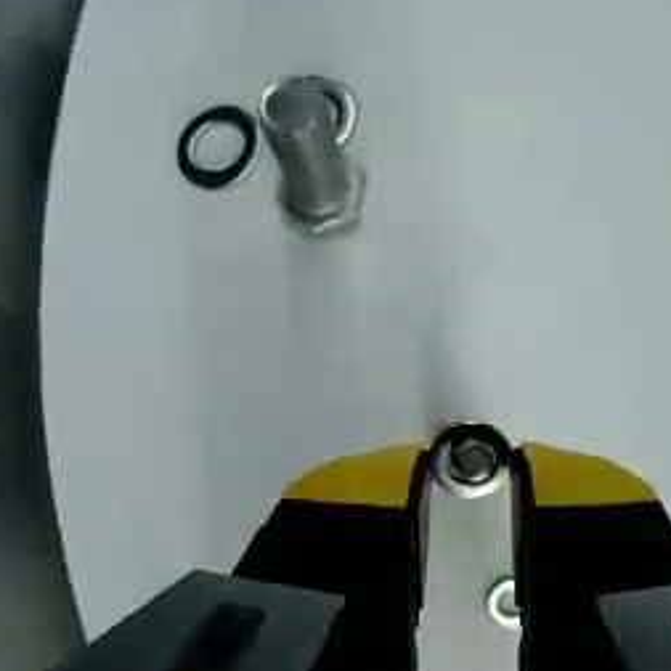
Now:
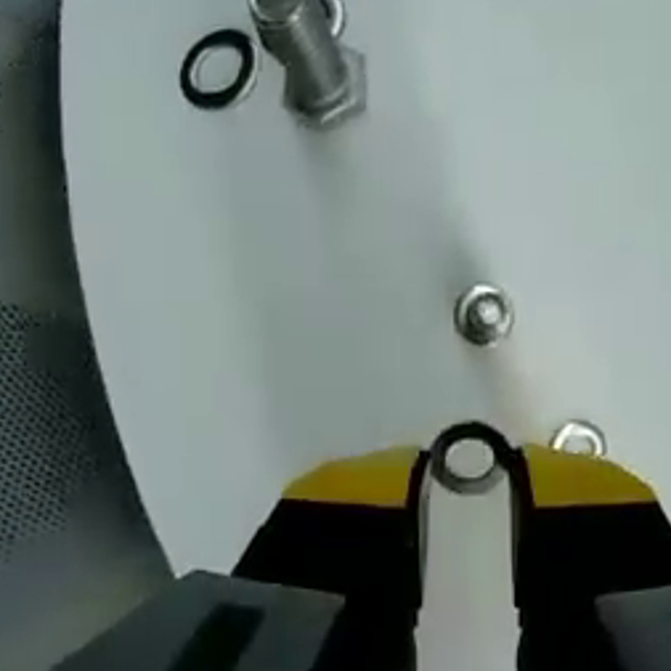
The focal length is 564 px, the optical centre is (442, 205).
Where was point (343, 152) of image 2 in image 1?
[329, 264]
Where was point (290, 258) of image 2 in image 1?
[256, 359]
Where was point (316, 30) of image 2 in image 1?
[323, 146]
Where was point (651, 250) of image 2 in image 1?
[619, 413]
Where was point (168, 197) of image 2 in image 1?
[144, 267]
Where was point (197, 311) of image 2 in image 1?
[153, 389]
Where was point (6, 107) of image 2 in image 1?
[2, 125]
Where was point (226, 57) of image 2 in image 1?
[228, 136]
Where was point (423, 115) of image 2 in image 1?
[415, 241]
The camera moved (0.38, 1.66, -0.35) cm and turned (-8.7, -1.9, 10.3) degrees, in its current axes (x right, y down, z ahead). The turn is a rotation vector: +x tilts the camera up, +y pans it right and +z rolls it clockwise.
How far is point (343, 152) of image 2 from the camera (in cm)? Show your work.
Same point in image 1: (329, 264)
Lens distortion: small
Without the rotation = (329, 264) rotated by (8.7, 1.9, -10.3) degrees = (354, 196)
Parallax in y = 196 − 152 = 44 px
Pixels from centre = 196 − 205 = -9 px
Depth = (focal length × move down − pixels from centre × move ahead) / parallax = (564 × 1.66 − (-9) × (-0.35)) / 44 = (936.24 − 3.15) / 44 = 933.09 / 44 = 21.2 cm
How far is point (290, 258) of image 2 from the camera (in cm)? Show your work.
Same point in image 1: (256, 359)
Lens distortion: too large to triangulate
Depth ≈ 19.9 cm
